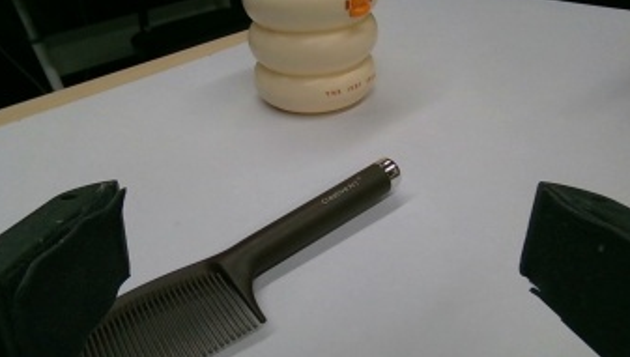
- What is the true 3D distance from the point at 608,51 to the point at 453,47? Reply in plain English.
- Around 14.1 cm.
- How far is the point at 382,156 away from the point at 34,182? Reply in plain English.
- Somewhere around 24.3 cm.
- Can you estimate how far the point at 146,185 is from the point at 225,285? Reply in plain English.
- 11.4 cm or so.
